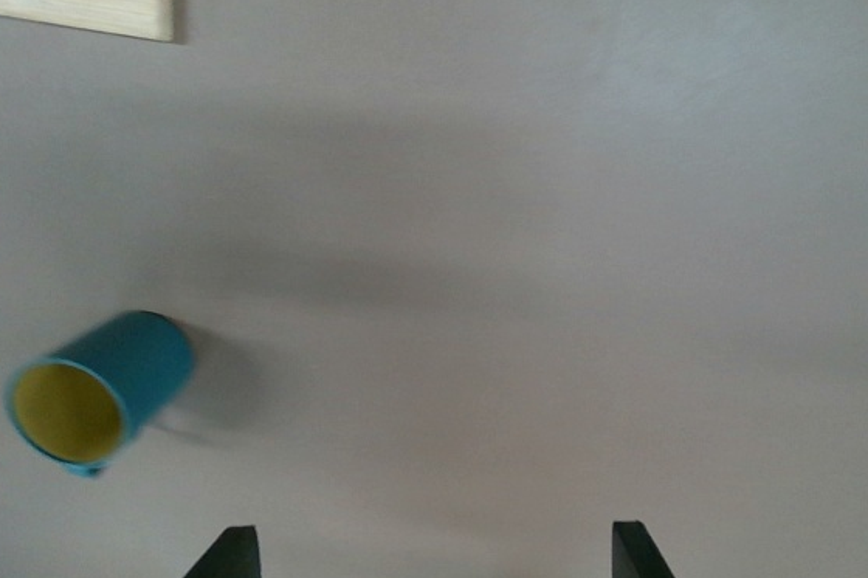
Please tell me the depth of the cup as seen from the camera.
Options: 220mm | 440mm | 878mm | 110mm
440mm
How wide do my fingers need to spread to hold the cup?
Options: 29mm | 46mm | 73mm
73mm
